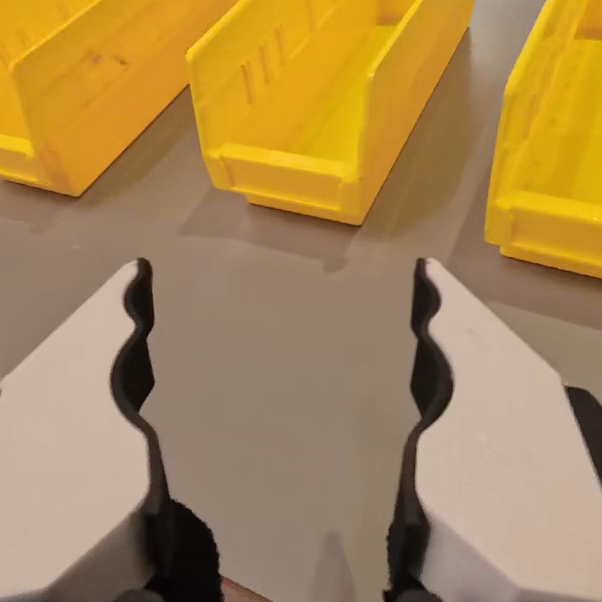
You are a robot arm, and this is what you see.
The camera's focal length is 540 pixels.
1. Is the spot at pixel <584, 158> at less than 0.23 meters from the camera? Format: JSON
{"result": false}
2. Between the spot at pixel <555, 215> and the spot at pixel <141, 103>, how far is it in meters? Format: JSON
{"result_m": 0.315}
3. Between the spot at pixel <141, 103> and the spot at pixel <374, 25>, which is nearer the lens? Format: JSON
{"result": "spot at pixel <141, 103>"}
